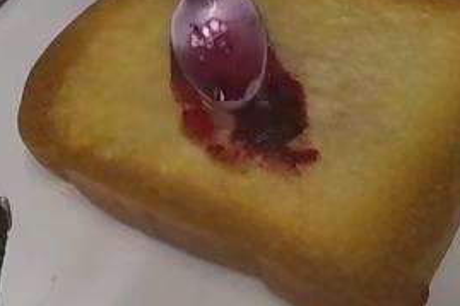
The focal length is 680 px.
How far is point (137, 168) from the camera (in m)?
0.19
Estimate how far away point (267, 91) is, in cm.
19.0
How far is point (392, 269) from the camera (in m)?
0.15
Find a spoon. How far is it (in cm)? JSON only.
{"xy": [218, 31], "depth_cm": 18.5}
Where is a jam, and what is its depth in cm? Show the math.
Position in the image: (260, 134)
Opposite edges: (182, 119), (307, 108)
Apparent size = √((307 − 182)² + (119 − 108)²) = 125 px
Physical size ≈ 3.5 cm
Distance from the camera = focal length × physical size ÷ apparent size = 680 × 3.5 ÷ 125 = 19.0 cm
